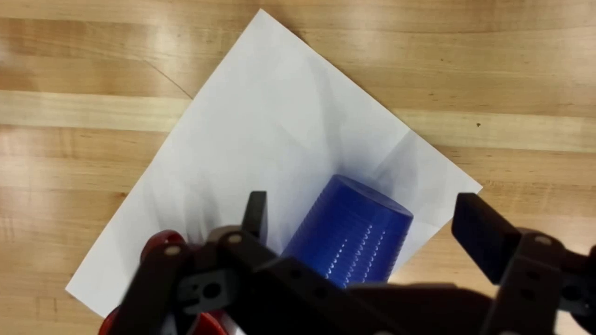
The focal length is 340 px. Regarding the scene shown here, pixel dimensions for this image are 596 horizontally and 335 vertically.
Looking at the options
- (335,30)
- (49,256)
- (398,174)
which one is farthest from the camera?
(49,256)

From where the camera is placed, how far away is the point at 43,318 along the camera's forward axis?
321 millimetres

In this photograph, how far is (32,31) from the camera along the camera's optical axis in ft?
0.834

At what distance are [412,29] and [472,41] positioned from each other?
4.5cm

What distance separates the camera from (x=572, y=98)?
9.97 inches

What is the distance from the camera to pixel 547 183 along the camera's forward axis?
0.270 metres

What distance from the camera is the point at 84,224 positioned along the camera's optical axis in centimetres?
29.4

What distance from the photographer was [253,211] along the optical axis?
0.442 feet

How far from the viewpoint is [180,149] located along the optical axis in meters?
0.272

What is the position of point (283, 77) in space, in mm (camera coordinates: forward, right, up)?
(255, -11, 68)

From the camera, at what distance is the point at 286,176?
0.275m

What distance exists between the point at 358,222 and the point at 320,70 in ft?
0.380

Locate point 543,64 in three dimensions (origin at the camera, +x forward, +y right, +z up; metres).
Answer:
(0.248, 0.177, 0.075)

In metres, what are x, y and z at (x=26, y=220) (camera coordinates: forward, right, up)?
(0.294, -0.234, -0.046)

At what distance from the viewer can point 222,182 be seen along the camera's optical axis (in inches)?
10.95

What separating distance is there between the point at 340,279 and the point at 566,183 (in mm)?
205

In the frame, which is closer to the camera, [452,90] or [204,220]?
[452,90]

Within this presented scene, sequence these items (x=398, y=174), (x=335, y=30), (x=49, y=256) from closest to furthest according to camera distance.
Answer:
(x=335, y=30), (x=398, y=174), (x=49, y=256)

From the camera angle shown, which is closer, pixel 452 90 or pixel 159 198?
pixel 452 90

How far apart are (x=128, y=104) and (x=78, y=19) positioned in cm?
6.8

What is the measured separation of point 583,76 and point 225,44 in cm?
26.3

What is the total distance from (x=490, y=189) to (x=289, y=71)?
0.603ft
